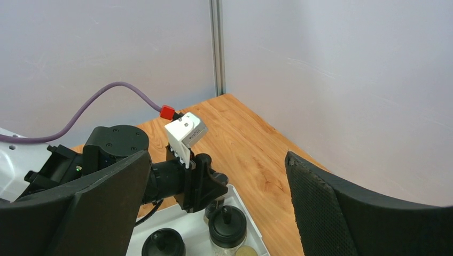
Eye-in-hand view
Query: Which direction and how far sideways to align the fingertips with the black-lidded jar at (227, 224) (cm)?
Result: Laterally, the black-lidded jar at (227, 224) lies away from the gripper tips by 1.0cm right.
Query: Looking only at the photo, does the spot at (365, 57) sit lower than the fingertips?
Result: No.
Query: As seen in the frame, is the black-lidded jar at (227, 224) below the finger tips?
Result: Yes.
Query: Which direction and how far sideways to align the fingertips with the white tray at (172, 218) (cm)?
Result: Laterally, the white tray at (172, 218) lies away from the gripper tips by 10.6cm left.
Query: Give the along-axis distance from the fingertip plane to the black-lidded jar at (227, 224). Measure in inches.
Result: To be level with the black-lidded jar at (227, 224), the gripper must still advance 1.4in.
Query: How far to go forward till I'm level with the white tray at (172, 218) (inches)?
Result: For the fingertips to be even with the white tray at (172, 218), the arm must advance 3.4in.
